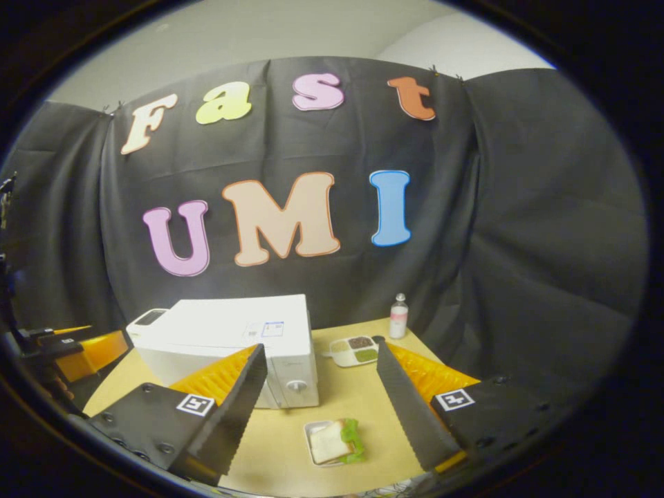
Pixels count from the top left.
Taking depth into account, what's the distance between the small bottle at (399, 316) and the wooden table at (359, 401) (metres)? Approximately 0.374 m
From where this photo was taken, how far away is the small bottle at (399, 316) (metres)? Approximately 0.738 m
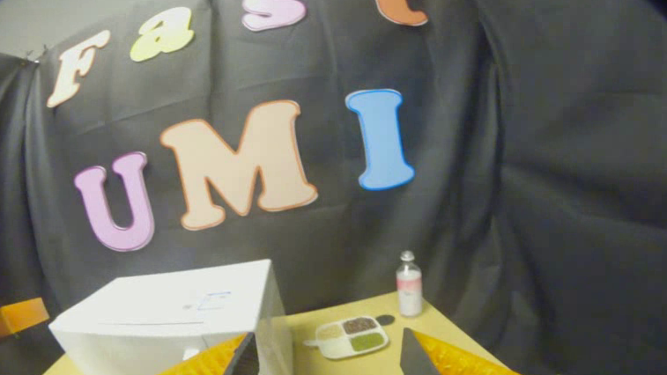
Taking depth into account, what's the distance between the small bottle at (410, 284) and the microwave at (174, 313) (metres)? Approximately 0.544 m
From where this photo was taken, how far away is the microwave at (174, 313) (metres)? Approximately 0.346 m
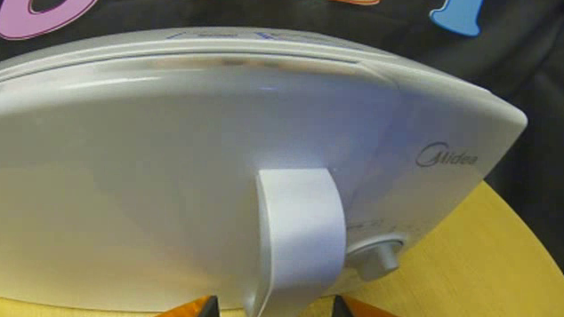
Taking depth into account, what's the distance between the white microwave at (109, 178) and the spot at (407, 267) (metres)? Approximately 0.340 m
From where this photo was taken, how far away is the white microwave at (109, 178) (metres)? Approximately 0.087 m
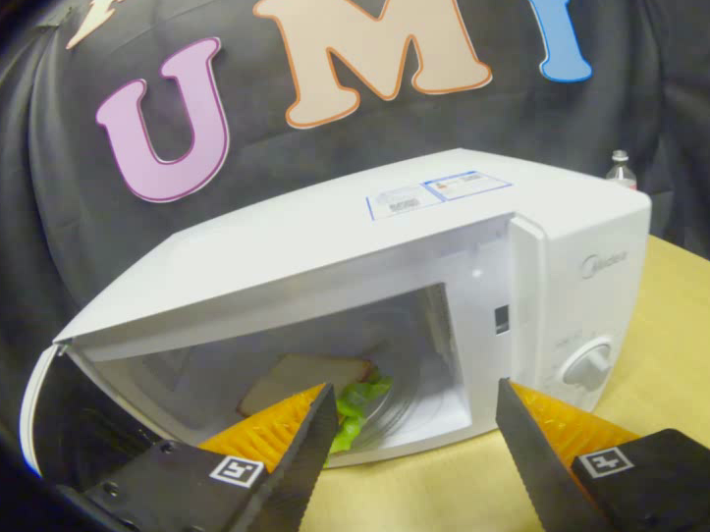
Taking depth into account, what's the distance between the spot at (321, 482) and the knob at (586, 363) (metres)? Approximately 0.290 m
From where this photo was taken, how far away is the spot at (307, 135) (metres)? Approximately 0.481 m
